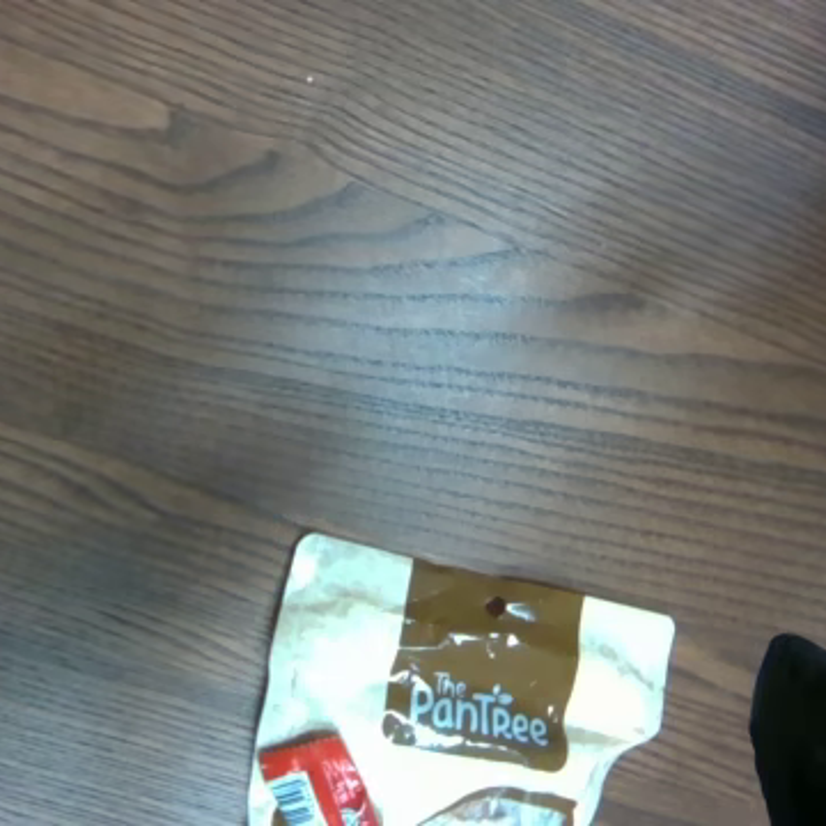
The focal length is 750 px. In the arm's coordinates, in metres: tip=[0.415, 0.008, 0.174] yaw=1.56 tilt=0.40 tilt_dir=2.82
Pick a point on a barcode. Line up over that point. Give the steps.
Barcode: pixel (292, 792)
Spot straight below the gripper: (284, 469)
Gap right in the image ~ 0.002 m
Gap up in the image ~ -0.113 m
Image right, in the arm's axes = (cos(yaw), sin(yaw)) = (cos(1.56), sin(1.56)) = (0.011, 1.000)
Image up, in the arm's axes = (-sin(yaw), cos(yaw)) = (-1.000, 0.011)
Move = gap right * image right + gap up * image up = 0.002 * (0.011, 1.000) + (-0.113) * (-1.000, 0.011) = (0.113, 0.001) m
Goal = tip + move = (0.415, 0.008) + (0.113, 0.001) = (0.528, 0.009) m
Length of the move = sqrt(0.113**2 + 0.001**2) = 0.113 m
Lined up already (within 0.02 m)? 0.113 >= 0.02, so no
